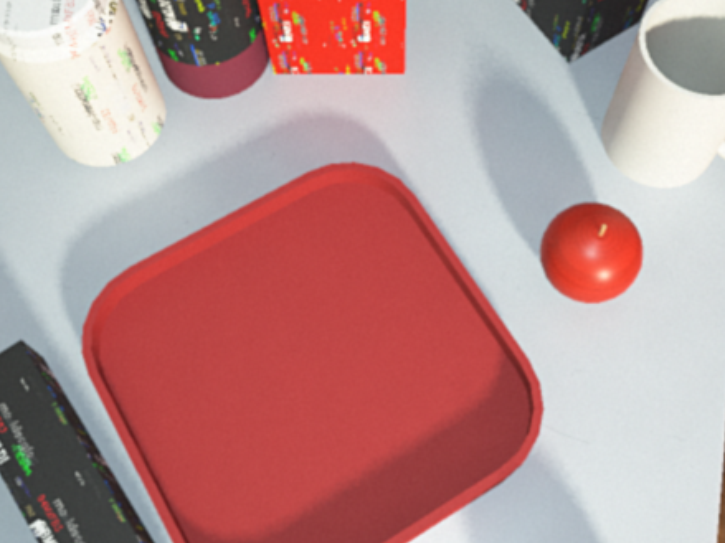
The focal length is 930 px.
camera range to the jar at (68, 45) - 50.3 cm
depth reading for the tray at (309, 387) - 55.6 cm
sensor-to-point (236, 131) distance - 62.6 cm
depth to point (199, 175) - 61.4 cm
